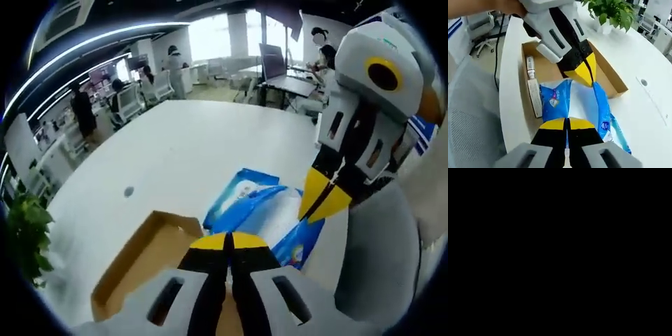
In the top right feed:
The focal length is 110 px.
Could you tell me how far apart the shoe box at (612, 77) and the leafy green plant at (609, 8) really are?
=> Roughly 0.419 m.
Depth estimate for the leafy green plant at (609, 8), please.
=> Close to 0.439 m.
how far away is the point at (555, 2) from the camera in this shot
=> Estimated at 0.084 m.
